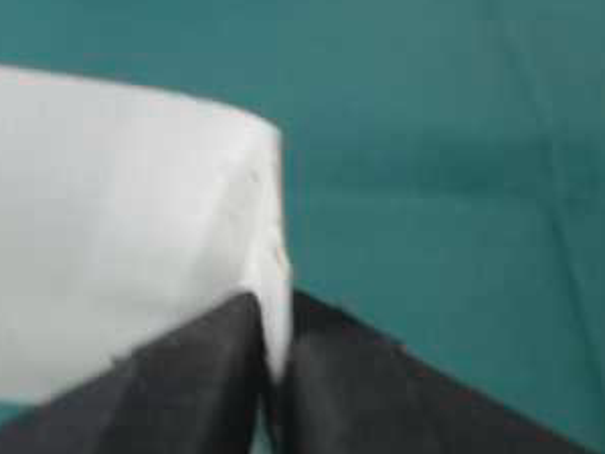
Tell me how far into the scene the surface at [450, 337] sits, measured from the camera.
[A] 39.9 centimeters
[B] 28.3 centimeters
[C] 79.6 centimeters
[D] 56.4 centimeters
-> A
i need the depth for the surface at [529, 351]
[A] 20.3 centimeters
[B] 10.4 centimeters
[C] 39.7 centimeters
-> C
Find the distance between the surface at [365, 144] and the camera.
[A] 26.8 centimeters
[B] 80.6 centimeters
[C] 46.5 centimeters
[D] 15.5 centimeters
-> C
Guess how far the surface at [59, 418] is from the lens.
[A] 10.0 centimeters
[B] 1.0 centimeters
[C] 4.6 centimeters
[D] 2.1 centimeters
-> A
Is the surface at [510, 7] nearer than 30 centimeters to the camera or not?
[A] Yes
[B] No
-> B
